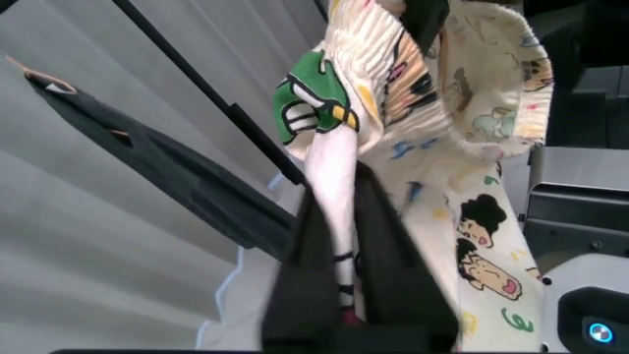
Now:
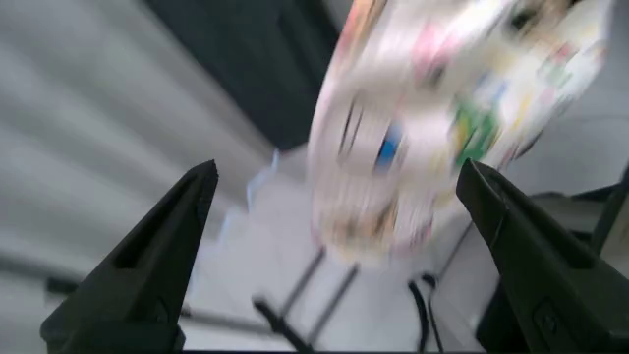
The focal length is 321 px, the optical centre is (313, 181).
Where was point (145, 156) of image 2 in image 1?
[101, 291]
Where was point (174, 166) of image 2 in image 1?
[133, 294]
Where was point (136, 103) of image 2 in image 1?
[85, 240]
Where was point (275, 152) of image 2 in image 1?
[239, 252]
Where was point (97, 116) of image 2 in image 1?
[43, 263]
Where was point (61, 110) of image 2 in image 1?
[0, 268]
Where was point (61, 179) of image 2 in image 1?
[0, 344]
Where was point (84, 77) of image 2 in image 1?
[26, 227]
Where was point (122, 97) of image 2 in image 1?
[70, 237]
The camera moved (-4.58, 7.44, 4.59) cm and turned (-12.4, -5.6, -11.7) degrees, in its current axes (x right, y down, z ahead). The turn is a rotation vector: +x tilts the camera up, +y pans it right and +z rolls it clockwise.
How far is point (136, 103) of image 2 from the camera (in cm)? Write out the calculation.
Match in image 1: (85, 240)
Lens distortion: small
With the camera's turn undone = (85, 240) rotated by (12.4, 5.6, 11.7) degrees = (130, 128)
Shift in y = 128 - 103 = 25 px
Pixels from centre = 128 - 181 = -53 px
Depth = (focal length · move down - pixels from centre · move ahead) / shift = (321 · 7.44 - (-53) · 4.59) / 25 = (2388.24 - (-243.27)) / 25 = 2631.51 / 25 = 105.3 cm
